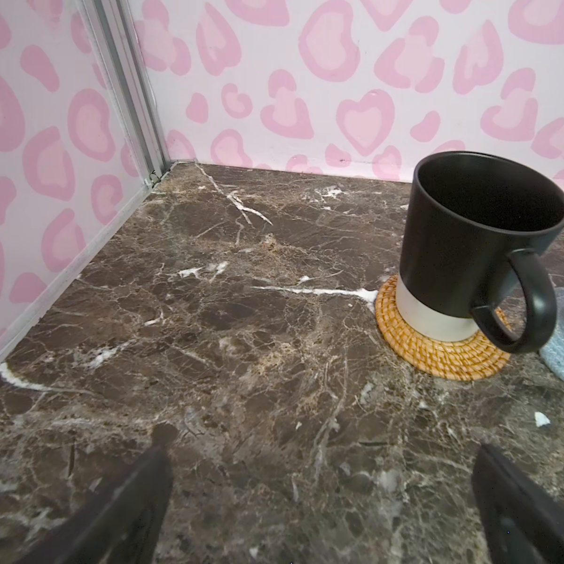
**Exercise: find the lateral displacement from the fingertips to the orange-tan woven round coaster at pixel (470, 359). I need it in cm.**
Close to 11.2cm to the right.

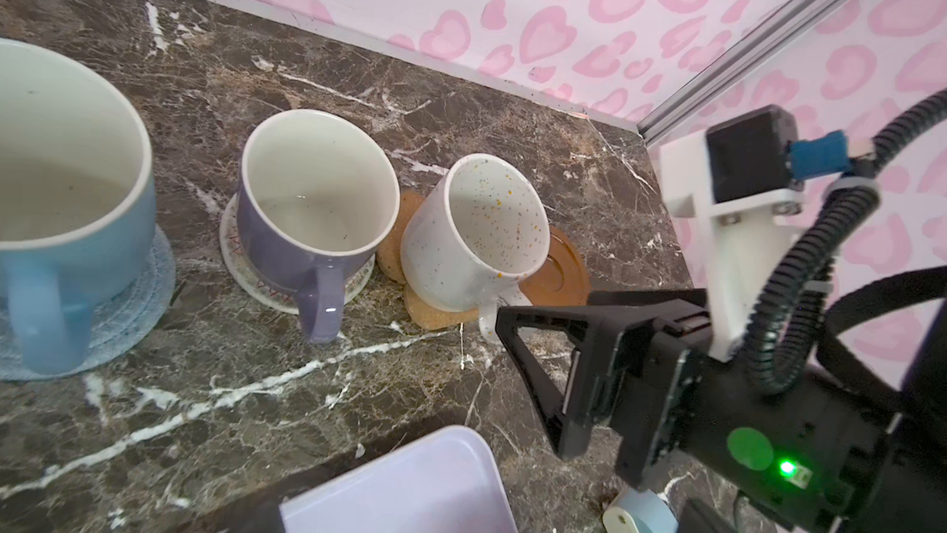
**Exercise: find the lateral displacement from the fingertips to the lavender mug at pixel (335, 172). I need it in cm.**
Close to 9.4cm to the left.

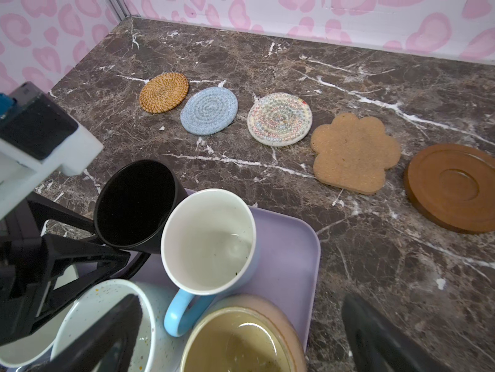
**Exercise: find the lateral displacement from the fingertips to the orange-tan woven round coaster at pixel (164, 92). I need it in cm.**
Close to 14.8cm to the left.

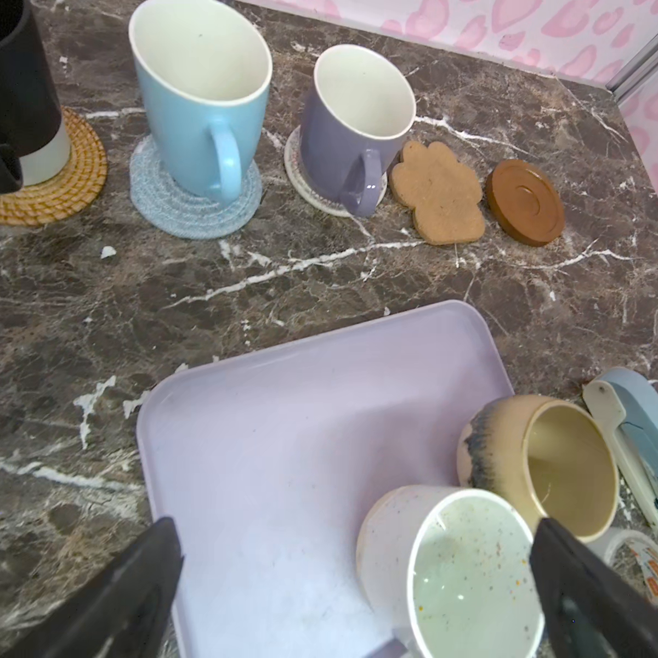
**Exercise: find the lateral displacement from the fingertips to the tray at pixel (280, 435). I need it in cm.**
Close to 5.2cm to the left.

